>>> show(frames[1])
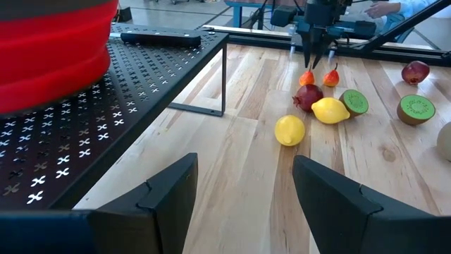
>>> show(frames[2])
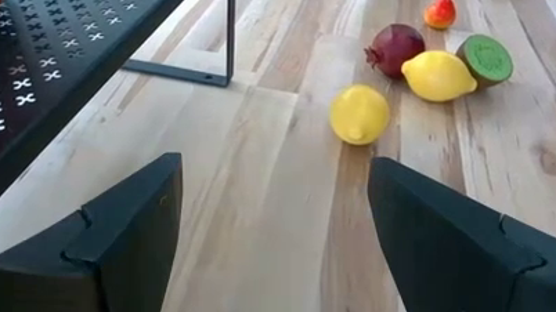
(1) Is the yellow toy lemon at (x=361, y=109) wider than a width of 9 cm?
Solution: no
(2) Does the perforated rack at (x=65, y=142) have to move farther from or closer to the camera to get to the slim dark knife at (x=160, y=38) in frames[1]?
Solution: farther
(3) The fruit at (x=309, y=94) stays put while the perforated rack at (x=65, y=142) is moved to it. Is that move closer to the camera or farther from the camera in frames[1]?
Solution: farther
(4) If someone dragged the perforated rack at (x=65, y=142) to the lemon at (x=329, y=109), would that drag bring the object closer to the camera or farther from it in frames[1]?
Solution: farther
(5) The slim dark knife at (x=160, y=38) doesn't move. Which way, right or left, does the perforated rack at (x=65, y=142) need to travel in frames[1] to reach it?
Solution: right
